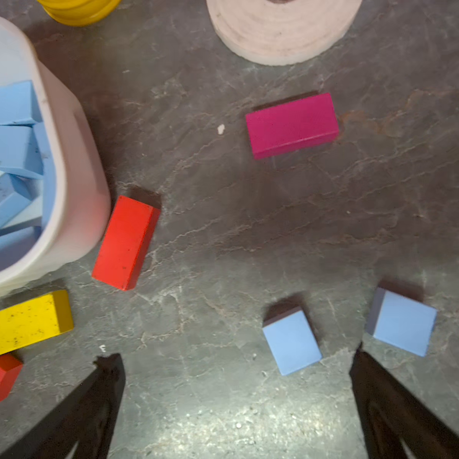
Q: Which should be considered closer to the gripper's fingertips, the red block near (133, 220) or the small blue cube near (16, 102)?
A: red block
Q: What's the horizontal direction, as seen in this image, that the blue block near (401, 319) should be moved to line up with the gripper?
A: left
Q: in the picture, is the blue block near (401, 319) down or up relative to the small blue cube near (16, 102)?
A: down
